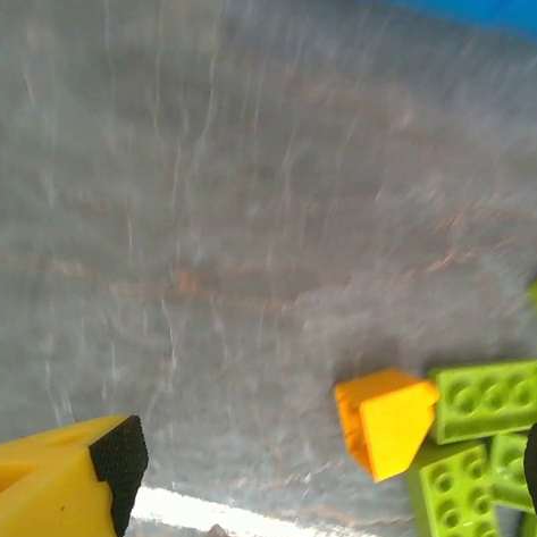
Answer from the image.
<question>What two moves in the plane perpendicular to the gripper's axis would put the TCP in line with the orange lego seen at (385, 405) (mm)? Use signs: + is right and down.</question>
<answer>+19, +47</answer>
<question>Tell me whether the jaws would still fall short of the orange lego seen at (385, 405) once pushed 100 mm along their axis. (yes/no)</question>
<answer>No.</answer>
